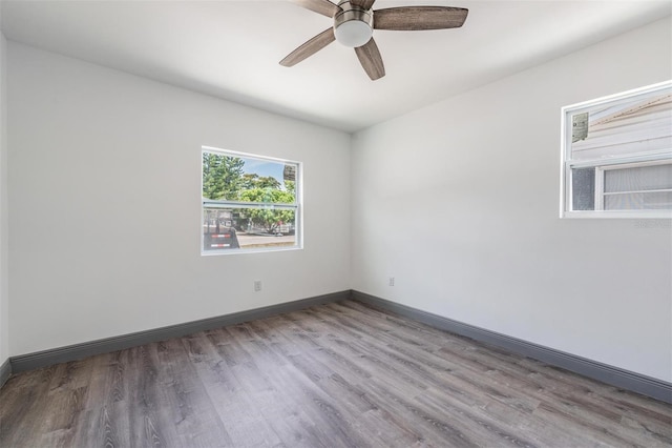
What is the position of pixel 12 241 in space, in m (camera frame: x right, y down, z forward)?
(-2.63, 0.14, 2.29)

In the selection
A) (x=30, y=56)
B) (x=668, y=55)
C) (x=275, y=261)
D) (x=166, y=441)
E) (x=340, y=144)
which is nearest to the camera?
(x=166, y=441)

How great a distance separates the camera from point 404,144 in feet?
12.5

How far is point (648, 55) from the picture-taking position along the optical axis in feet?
6.82

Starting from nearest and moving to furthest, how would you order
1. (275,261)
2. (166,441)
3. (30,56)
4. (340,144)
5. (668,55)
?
(166,441) < (668,55) < (30,56) < (275,261) < (340,144)

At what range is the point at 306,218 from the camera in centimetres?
414

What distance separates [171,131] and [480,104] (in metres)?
3.32

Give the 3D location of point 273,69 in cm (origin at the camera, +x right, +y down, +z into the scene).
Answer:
(-60, -147, 269)

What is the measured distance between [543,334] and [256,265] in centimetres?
314

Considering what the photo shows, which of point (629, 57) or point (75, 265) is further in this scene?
point (75, 265)

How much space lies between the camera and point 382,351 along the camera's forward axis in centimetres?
274

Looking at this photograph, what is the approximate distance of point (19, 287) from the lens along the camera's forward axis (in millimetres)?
2318

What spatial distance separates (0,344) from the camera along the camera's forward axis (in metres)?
2.12

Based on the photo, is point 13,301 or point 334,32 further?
point 13,301

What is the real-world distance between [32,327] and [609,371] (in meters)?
4.69

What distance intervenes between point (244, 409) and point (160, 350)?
1376 mm

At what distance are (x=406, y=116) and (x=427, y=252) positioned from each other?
182 centimetres

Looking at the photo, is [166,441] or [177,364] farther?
[177,364]

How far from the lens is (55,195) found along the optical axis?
2.46 m

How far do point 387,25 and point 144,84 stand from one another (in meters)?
2.54

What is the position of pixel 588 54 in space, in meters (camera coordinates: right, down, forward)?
(2.08, -1.40, 2.33)

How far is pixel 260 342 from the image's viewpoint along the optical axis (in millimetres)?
2938

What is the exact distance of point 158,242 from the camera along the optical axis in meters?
2.94
